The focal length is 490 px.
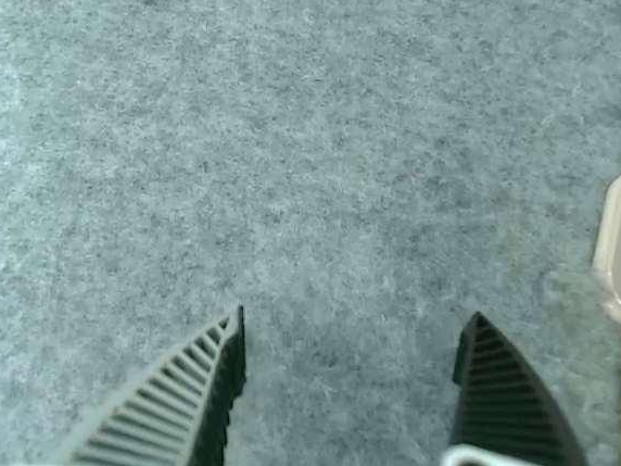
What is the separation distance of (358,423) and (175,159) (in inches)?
5.00

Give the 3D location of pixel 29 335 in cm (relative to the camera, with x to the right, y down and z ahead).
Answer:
(-10.1, 3.7, 17.3)

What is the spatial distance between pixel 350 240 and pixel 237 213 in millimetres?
47

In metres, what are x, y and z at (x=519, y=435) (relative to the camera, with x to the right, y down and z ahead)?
(0.034, 0.033, 0.082)

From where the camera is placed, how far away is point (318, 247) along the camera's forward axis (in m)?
0.199

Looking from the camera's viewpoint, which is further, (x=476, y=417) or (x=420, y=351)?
(x=420, y=351)

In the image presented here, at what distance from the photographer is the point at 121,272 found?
0.185 m

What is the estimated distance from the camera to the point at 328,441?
7.02 inches

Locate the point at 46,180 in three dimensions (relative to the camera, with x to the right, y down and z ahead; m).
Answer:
(-0.106, -0.021, 0.195)

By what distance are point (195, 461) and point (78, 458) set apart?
1.9 centimetres

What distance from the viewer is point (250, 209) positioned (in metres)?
0.201

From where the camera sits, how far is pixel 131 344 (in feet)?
0.579

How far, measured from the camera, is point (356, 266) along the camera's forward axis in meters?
0.199

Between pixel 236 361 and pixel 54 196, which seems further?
pixel 54 196

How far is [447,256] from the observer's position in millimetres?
207

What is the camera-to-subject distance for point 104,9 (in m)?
0.221

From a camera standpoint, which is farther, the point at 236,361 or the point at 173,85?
the point at 173,85

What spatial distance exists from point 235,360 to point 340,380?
81mm

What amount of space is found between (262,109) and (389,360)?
0.118 meters

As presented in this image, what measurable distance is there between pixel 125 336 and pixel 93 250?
0.118 ft

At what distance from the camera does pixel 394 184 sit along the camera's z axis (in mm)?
215
